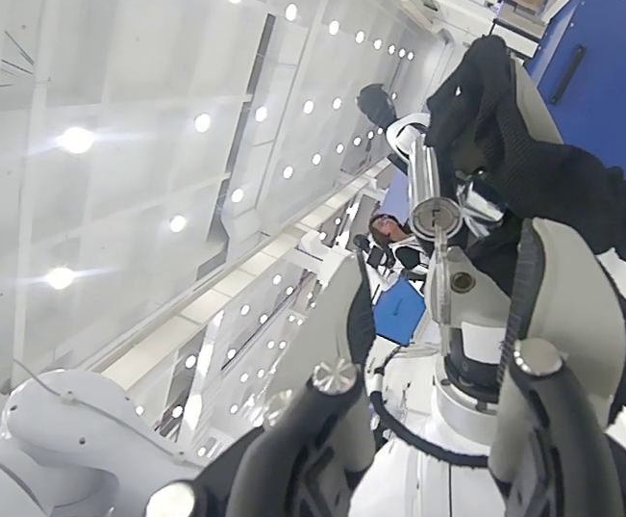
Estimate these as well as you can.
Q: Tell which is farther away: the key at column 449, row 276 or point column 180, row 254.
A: point column 180, row 254
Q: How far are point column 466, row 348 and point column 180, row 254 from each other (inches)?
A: 219.0
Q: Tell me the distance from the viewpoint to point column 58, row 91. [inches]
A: 140.8
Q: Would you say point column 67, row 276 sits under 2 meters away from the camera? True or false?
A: false
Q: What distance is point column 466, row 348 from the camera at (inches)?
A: 7.9
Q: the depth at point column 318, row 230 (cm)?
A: 641.8
